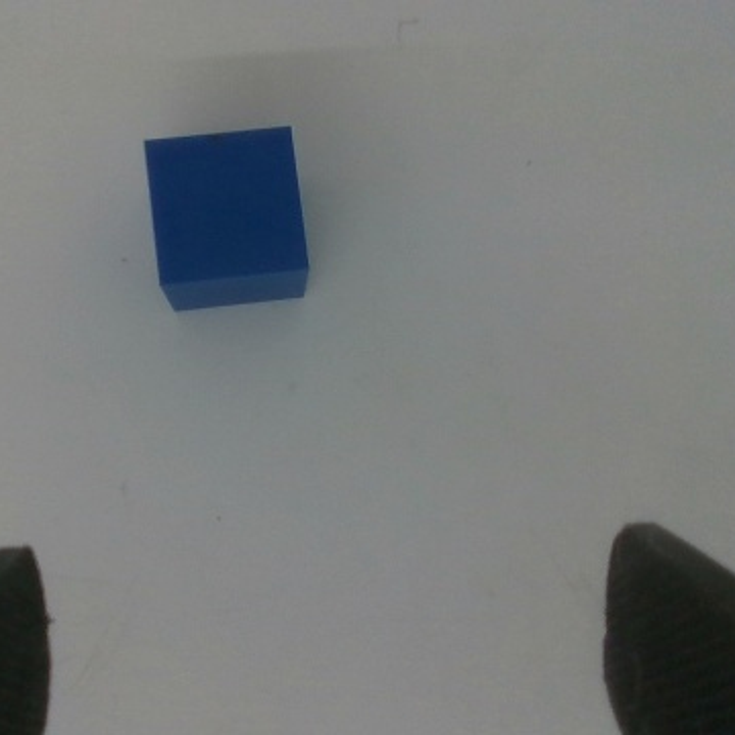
[request] how far left or right do the fingers have to go to be in line with the blue cube
[A] right: 3 centimeters
[B] left: 3 centimeters
[reply] [B] left: 3 centimeters
[request] Operator here: in the gripper camera, should I jog up or down to aim at the blue cube?
[A] down
[B] up
[reply] [B] up
[request] How far to go forward till I'm level with the blue cube?
[A] 21 centimeters
[B] 45 centimeters
[C] 209 centimeters
[D] 97 centimeters
[reply] [A] 21 centimeters
